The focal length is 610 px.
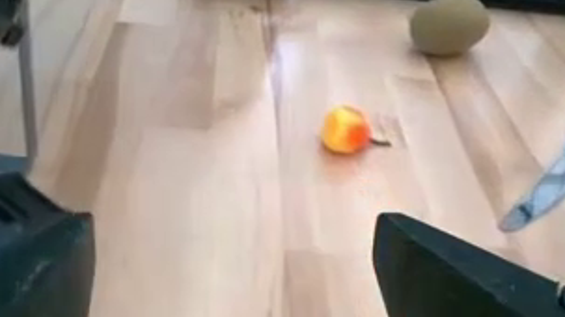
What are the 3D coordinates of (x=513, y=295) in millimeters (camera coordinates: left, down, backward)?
(-27, 16, -78)

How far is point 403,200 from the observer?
0.40 meters

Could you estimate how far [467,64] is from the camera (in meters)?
0.56

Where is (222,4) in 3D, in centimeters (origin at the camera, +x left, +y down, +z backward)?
(6.0, -15.0, -58.3)

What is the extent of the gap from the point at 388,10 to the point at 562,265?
330 mm

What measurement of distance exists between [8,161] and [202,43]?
21.5 centimetres

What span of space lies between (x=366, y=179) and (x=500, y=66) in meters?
0.23

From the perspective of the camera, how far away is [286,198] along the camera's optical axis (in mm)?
379

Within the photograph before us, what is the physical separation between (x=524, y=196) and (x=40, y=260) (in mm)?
392

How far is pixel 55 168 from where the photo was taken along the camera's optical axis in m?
0.36

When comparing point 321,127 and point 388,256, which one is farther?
point 321,127

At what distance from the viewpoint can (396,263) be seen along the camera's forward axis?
0.335 feet

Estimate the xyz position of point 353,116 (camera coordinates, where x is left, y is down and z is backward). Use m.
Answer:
(-0.045, -0.028, -0.418)

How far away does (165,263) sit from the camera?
0.32m

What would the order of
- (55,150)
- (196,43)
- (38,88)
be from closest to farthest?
1. (55,150)
2. (38,88)
3. (196,43)

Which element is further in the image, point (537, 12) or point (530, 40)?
point (537, 12)

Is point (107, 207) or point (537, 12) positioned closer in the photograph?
point (107, 207)

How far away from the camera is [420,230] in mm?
101

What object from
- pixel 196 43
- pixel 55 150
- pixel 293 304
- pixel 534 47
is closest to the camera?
pixel 293 304

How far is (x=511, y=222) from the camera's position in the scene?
1.314ft

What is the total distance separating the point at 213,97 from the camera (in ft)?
1.49

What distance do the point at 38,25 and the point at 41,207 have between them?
0.34m

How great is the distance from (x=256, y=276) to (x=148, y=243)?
0.204ft
